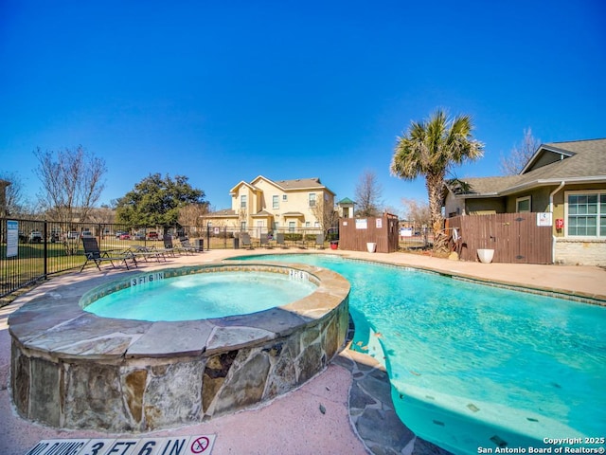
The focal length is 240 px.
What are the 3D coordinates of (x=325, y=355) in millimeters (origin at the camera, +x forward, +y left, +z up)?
(2668, -249, -1436)

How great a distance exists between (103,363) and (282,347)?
1.35 metres

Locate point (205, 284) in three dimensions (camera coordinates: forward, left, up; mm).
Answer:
(6289, 2560, -1511)

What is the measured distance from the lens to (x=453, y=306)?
5.49 meters

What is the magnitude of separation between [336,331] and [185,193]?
36.6 meters

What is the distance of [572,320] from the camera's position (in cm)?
461

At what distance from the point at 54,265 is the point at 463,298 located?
43.6ft

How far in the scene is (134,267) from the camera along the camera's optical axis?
7.61 meters

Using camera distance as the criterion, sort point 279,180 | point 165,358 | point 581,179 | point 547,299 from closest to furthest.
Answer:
point 165,358 → point 547,299 → point 581,179 → point 279,180

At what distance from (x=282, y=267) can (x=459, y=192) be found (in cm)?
1286

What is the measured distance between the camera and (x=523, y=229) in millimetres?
9719

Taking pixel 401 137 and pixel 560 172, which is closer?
pixel 560 172

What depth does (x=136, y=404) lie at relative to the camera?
5.73ft

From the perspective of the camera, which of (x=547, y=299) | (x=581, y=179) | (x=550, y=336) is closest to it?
(x=550, y=336)

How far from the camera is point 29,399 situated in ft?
6.01

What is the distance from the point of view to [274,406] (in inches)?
79.0

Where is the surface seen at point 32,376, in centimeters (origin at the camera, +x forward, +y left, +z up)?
(185, 210, -116)

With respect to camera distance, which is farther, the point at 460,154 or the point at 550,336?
the point at 460,154

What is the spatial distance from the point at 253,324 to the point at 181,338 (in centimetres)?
64

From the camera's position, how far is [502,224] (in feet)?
32.9

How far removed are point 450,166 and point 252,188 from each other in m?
20.2

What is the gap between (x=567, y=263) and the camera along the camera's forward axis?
9180mm

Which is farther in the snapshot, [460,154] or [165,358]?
[460,154]
